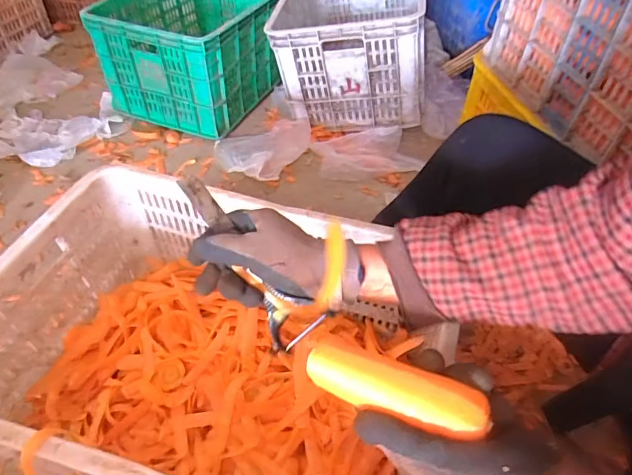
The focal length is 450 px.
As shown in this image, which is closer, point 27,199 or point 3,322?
point 3,322

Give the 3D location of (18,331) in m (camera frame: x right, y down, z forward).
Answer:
(-0.372, 0.116, 0.569)

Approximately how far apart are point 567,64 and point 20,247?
79.3cm

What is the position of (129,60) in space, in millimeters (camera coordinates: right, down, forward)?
(-442, -422, 1052)

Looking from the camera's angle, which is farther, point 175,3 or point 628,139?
point 175,3

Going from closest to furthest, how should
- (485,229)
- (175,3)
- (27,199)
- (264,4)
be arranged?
(485,229)
(27,199)
(264,4)
(175,3)

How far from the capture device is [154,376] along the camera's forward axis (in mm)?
610

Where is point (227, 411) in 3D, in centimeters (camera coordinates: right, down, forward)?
(-11.4, 22.2, 58.5)

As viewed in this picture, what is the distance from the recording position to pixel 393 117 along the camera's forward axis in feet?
3.513

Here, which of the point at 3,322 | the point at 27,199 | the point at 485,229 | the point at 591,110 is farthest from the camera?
the point at 27,199

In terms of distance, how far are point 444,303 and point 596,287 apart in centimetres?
10.3

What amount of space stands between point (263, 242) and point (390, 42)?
715 millimetres

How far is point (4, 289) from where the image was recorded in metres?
0.529

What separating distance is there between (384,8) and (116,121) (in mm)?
848

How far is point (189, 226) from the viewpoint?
67.6 centimetres

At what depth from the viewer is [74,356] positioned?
2.111 ft

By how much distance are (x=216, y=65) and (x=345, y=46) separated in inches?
11.72

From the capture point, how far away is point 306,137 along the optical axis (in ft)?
3.540

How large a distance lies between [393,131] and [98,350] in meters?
0.743

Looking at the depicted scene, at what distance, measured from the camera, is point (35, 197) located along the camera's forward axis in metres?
0.991

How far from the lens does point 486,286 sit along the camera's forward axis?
0.333 metres

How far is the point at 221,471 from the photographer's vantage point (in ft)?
1.864
